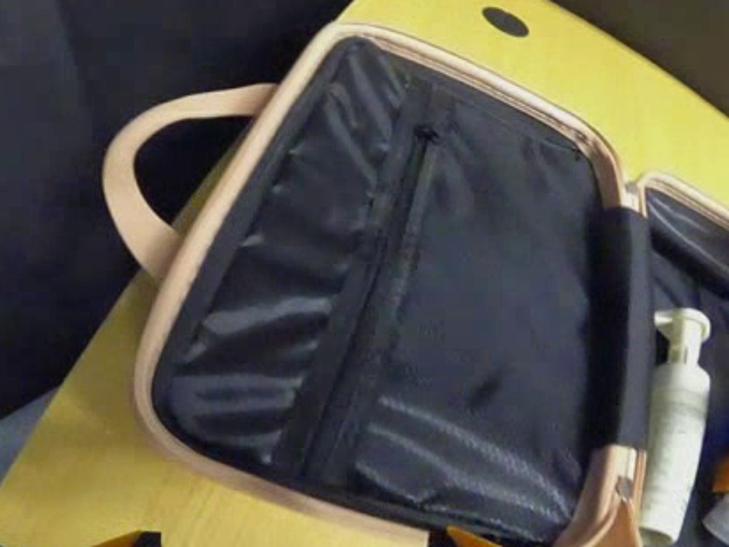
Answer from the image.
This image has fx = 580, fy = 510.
Prompt: Which is nearest the camera out of the spot at [374, 100] and the spot at [579, 454]?
Response: The nearer one is the spot at [579, 454].

Prompt: What's the camera depth reading for the spot at [586, 213]?
Response: It's about 39.7 centimeters away.

Prompt: Please compute the straight-line distance between the spot at [345, 43] and the spot at [434, 153].
Response: That's roughly 10.7 centimeters.

Prompt: Estimate the distance between the camera and the spot at [345, 43].
Response: Looks like 36.4 centimeters.

Prompt: Please report the distance between the lens and the spot at [453, 130].
Response: Close to 38.6 centimeters.

Prompt: If you measured straight from the spot at [579, 454] to the spot at [453, 130] with a ruler, what would you get?
Response: Best guess: 25.6 centimeters.

Prompt: distance the spot at [374, 100] and the spot at [448, 238]
Response: Close to 11.8 centimeters.

Prompt: Please report the distance between the lens and the spot at [434, 153].
Response: Approximately 36.9 centimeters.

